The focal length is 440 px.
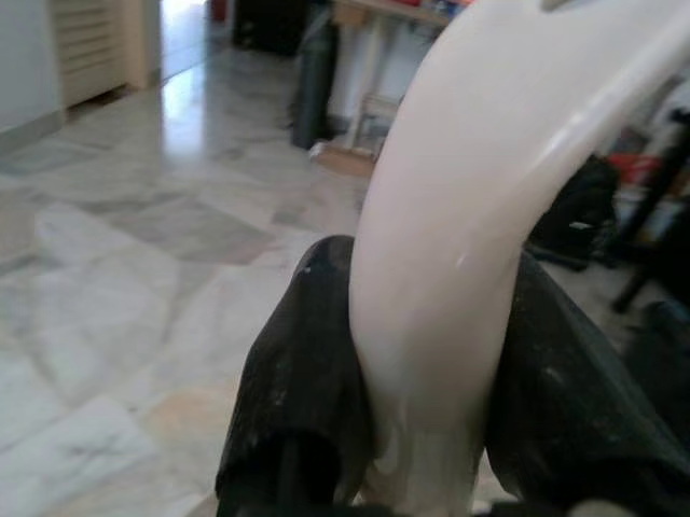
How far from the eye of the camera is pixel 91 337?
966 millimetres

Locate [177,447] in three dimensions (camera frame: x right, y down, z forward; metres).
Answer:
(-0.315, 0.369, 0.819)

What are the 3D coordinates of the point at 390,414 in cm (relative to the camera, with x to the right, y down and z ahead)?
(0.7, 2.3, 6.1)

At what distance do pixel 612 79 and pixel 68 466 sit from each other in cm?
97.5

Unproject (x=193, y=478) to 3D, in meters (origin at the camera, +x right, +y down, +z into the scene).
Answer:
(-0.274, 0.412, 0.788)

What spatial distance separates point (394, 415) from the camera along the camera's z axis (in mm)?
61

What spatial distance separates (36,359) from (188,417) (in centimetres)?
34.3

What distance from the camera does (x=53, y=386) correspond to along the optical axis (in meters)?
0.860

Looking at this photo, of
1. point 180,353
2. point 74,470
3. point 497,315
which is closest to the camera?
point 497,315

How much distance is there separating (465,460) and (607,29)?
6.9cm

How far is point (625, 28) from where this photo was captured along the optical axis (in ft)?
0.212

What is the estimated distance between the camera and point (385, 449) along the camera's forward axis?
0.212ft

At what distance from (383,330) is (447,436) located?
0.020m

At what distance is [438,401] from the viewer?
2.34 inches

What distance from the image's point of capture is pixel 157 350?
973mm

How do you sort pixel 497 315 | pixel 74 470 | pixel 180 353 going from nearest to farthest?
pixel 497 315
pixel 74 470
pixel 180 353

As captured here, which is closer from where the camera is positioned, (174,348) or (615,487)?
(615,487)

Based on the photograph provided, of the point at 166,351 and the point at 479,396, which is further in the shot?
the point at 166,351

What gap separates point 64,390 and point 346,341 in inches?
39.58

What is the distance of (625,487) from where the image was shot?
6.9 centimetres

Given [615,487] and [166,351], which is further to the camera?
[166,351]

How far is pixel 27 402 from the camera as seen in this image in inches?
32.67
